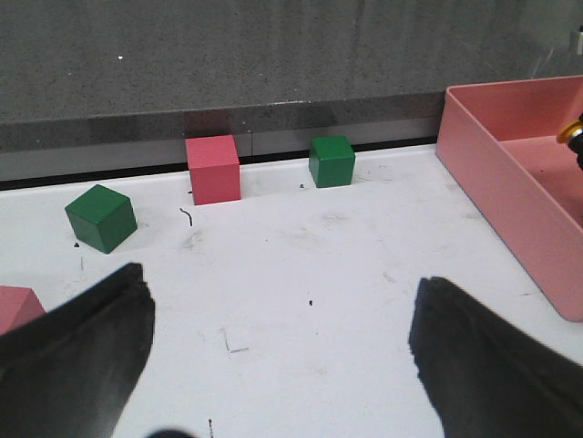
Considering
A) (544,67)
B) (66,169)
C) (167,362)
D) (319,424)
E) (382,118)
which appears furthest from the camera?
(544,67)

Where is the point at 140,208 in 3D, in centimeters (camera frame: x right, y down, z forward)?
(-18.6, 1.2, 55.0)

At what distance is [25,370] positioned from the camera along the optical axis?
0.214 feet

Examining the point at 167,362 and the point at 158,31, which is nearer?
the point at 167,362

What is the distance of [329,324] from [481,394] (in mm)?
368

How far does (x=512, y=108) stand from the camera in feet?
2.12

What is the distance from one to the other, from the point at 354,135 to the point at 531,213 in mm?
253

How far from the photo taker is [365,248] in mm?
519

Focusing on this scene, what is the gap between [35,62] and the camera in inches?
24.10

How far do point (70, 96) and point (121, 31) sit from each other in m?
0.20

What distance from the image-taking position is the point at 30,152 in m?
0.54

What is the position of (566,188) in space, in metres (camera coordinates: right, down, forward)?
(0.371, -0.014, 0.610)

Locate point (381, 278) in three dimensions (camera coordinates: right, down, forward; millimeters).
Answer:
(97, 87, 487)

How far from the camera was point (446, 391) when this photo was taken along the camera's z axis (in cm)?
9.6

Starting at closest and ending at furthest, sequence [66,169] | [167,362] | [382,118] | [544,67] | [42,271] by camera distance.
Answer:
[167,362], [42,271], [66,169], [382,118], [544,67]

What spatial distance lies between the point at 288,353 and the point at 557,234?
28.9cm

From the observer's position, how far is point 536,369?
7.1 cm

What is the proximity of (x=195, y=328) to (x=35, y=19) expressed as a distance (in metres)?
0.59

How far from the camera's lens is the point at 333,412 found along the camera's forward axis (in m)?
0.38

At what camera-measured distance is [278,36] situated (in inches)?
28.15

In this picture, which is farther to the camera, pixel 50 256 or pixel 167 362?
pixel 50 256

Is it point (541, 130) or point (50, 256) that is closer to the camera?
point (50, 256)

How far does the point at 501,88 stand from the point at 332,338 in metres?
0.42
